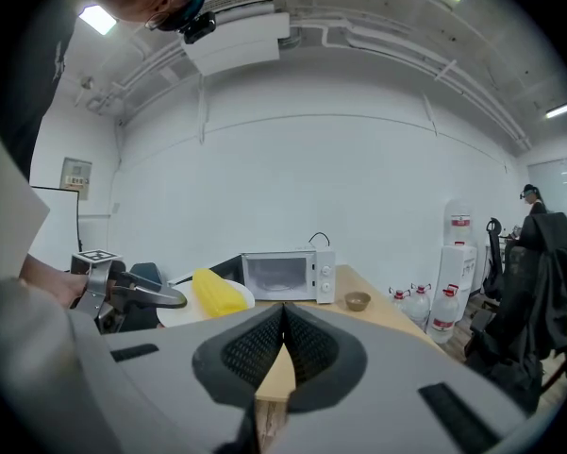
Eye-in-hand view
[INFO] the corn at pixel (217, 294) camera range: 17.9 cm
[INFO] camera range to pixel (337, 118): 102.8 cm
[INFO] camera depth of the microwave at pixel (288, 276): 61.4 cm
